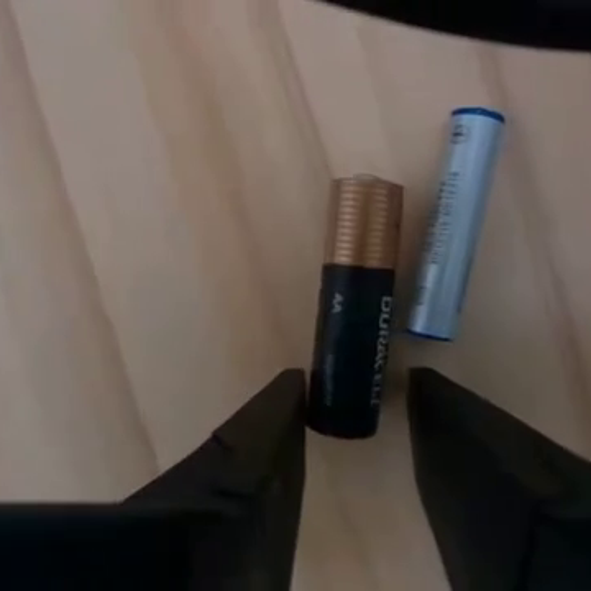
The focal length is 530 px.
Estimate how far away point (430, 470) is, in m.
0.090
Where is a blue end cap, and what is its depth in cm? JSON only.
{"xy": [481, 112], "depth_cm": 8.5}
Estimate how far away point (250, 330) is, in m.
0.100
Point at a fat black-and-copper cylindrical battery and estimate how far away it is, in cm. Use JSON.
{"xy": [358, 312], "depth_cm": 8.6}
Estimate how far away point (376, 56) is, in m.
0.093
